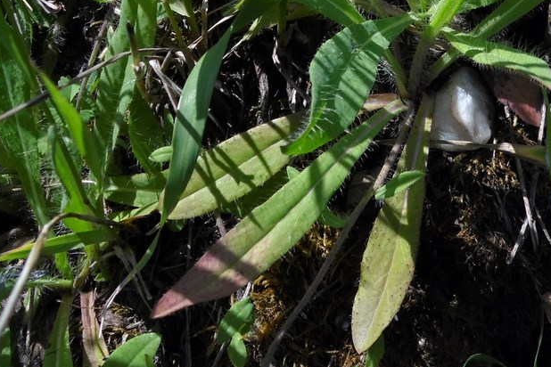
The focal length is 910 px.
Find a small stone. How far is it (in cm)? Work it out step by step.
Position in the image: (462, 112)
Opposite edges: (456, 150), (468, 68)
Size in pixels = √((468 − 456)² + (150 − 68)²) = 83 px
Actual size ≈ 2.3 cm
Depth = focal length × actual size ÷ size in pixels = 910 × 2.3 ÷ 83 = 25.2 cm
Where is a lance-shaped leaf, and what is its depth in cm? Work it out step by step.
Position in the image: (391, 242)
Opposite edges: (365, 349), (431, 97)
Size in pixels = √((431 − 365)² + (349 − 97)²) = 260 px
Actual size ≈ 6.8 cm
Depth = focal length × actual size ÷ size in pixels = 910 × 6.8 ÷ 260 = 23.8 cm
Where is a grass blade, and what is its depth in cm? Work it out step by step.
Position in the image: (193, 121)
Opposite edges: (163, 216), (234, 26)
Size in pixels = √((234 − 163)² + (216 − 26)²) = 203 px
Actual size ≈ 4.6 cm
Depth = focal length × actual size ÷ size in pixels = 910 × 4.6 ÷ 203 = 20.6 cm
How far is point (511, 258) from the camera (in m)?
0.25
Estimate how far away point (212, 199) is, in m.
0.23
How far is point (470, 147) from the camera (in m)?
0.25
